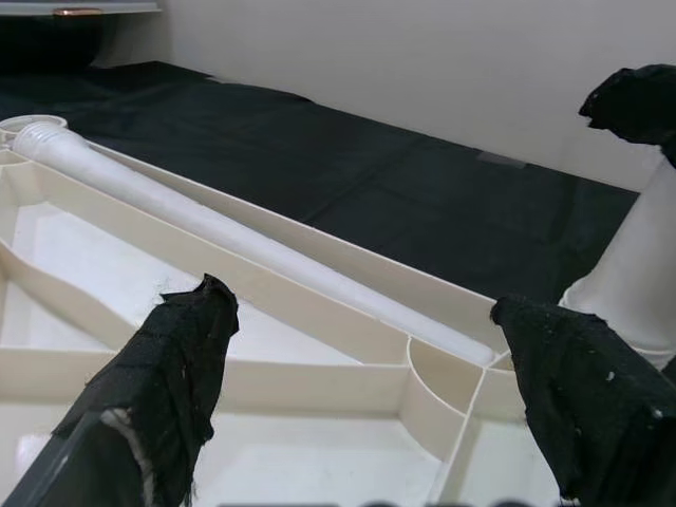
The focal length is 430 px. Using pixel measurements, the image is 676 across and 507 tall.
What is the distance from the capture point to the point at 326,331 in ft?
0.790

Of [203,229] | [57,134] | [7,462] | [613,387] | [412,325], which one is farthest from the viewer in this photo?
[57,134]

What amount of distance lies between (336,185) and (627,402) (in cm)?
38.9

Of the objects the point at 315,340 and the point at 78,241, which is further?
the point at 78,241

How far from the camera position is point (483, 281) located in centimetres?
31.6

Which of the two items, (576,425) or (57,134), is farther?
(57,134)

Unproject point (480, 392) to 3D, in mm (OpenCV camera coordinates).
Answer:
(62, 62, 198)

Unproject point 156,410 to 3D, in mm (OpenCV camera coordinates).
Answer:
(-28, 23, 64)

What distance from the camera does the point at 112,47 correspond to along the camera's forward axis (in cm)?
83.2

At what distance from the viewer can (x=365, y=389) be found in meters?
0.209

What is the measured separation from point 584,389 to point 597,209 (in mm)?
441

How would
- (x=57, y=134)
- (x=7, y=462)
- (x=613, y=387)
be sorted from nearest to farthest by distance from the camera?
(x=613, y=387)
(x=7, y=462)
(x=57, y=134)

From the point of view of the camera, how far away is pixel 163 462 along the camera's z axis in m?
0.066

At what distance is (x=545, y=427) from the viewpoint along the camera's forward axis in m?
0.080

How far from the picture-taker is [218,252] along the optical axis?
0.879 feet

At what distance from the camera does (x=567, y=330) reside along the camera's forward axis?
0.253 feet

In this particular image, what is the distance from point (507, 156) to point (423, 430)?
46.0 centimetres

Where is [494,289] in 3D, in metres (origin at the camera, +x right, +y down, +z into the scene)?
(0.108, 0.024, 0.307)

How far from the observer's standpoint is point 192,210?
288 mm

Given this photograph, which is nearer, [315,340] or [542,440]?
[542,440]

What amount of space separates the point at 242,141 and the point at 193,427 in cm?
47.2

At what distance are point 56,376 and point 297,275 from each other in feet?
0.416

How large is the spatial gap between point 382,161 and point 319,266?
0.277 metres
